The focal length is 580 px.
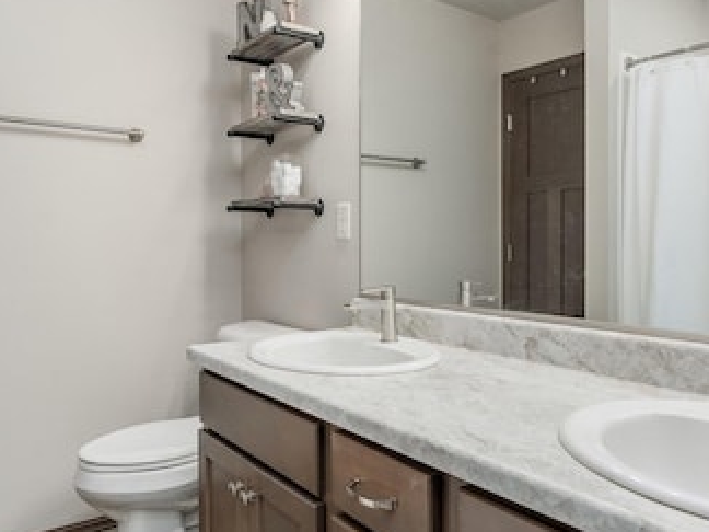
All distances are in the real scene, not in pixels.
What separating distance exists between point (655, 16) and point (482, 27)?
487mm

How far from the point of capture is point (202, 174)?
2.42 metres

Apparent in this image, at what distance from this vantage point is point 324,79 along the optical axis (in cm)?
204

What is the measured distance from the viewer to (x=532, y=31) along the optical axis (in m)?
1.44

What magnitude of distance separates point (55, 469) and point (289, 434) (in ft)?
4.65

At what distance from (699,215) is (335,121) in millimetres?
1211

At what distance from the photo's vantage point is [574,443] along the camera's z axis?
0.80 m

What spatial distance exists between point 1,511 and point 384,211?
167cm

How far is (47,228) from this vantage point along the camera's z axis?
2.10 meters

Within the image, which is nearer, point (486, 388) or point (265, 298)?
point (486, 388)

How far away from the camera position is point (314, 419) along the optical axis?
1.13m

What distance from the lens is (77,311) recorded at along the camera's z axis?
7.13ft

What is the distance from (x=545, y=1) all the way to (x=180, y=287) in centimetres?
171

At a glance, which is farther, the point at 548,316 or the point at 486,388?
the point at 548,316

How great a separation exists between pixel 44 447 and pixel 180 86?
145cm

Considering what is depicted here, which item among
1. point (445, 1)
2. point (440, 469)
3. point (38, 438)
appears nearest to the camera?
point (440, 469)

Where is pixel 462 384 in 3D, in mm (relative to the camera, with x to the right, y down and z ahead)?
(220, 236, 1188)

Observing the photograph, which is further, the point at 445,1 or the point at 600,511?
the point at 445,1

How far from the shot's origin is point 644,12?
4.00ft

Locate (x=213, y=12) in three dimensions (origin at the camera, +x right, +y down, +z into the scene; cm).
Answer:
(-59, -107, 241)

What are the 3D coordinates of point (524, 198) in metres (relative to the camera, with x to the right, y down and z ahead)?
(0.44, -0.18, 1.49)

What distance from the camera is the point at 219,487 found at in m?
1.48

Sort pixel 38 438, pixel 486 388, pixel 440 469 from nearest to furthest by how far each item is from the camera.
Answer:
pixel 440 469 → pixel 486 388 → pixel 38 438
